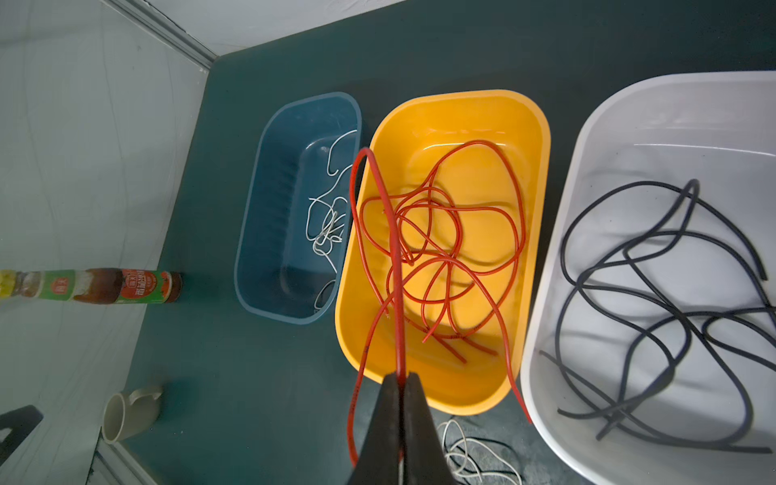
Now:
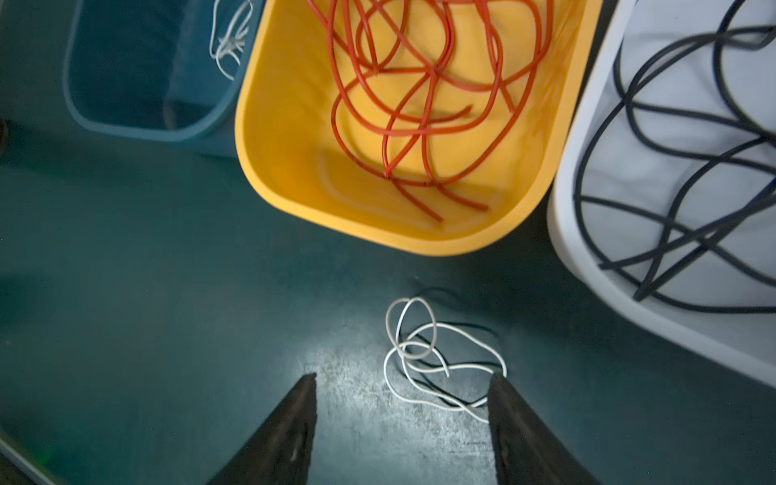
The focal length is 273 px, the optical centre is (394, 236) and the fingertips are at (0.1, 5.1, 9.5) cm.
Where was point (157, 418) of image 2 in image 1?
out of view
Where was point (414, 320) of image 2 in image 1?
[453, 436]
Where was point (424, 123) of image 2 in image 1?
[447, 295]
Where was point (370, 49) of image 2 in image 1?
[406, 250]
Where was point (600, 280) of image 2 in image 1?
[552, 441]
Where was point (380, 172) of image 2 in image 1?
[422, 329]
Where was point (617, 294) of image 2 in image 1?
[562, 451]
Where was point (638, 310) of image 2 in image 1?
[574, 462]
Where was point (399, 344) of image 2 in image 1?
[445, 454]
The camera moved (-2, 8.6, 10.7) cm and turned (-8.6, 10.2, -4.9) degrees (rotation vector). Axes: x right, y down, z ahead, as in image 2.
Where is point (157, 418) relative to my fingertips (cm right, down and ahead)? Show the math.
Same point in image 1: out of view, so can't triangulate
Depth ≈ 22.9 cm
Right of the camera ≈ -20.0 cm
Down from the camera ≈ 14.3 cm
Offset = (right, down, depth) - fingertips = (-20.0, 14.3, 22.9) - (0.1, 5.1, 9.5) = (-20.1, 9.2, 13.4) cm
Is that point where the fingertips would close? no
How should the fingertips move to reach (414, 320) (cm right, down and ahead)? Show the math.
Same point in image 1: (453, 436)
Lens distortion: small, but non-square pixels can throw off triangulation
Depth ≈ 18.4 cm
Right of the camera ≈ 1.4 cm
Down from the camera ≈ 5.3 cm
Offset = (right, down, depth) - fingertips = (1.4, 5.3, 18.4) - (0.1, 5.1, 9.5) = (1.3, 0.2, 8.9) cm
Is that point where the fingertips would close? no
